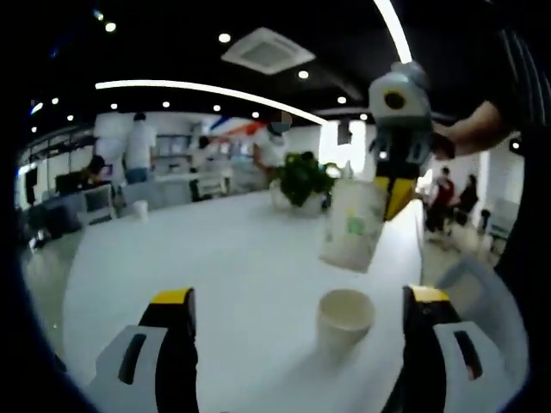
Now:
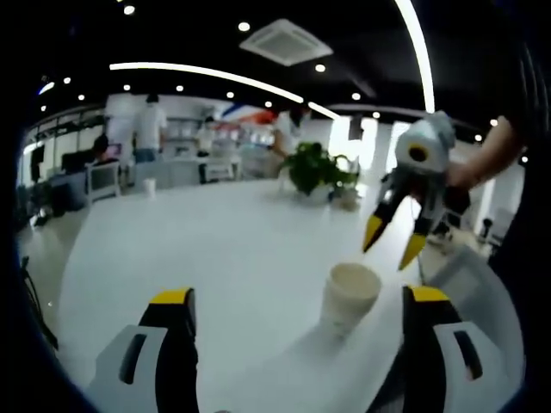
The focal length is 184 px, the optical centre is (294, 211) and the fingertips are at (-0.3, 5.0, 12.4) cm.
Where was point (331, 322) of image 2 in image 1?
[327, 347]
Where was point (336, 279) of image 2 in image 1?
[327, 312]
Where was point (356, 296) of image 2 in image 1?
[350, 325]
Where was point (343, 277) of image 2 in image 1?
[334, 309]
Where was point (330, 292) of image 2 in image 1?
[322, 323]
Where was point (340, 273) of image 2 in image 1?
[331, 305]
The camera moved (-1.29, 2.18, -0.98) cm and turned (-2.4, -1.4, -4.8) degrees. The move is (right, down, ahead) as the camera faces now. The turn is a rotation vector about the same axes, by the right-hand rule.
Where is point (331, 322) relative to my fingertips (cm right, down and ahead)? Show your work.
Match in image 1: (327, 347)
Lens distortion: too large to triangulate
Depth by eye ≈ 20.4 cm
Right of the camera ≈ 4.7 cm
Down from the camera ≈ 14.4 cm
Offset = (right, down, depth) - fingertips = (4.7, 14.4, 20.4) - (-0.3, 5.0, 12.4) = (5.0, 9.4, 8.0) cm
Would closing now pinch that exact spot? no
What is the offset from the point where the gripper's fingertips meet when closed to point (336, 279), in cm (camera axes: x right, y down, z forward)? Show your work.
Match in image 1: (327, 312)
Lens distortion: too large to triangulate
Depth by eye ≈ 22.8 cm
Right of the camera ≈ 5.5 cm
Down from the camera ≈ 9.0 cm
Offset = (right, down, depth) - fingertips = (5.5, 9.0, 22.8) - (-0.3, 5.0, 12.4) = (5.8, 4.0, 10.4) cm
Would closing now pinch that exact spot? no
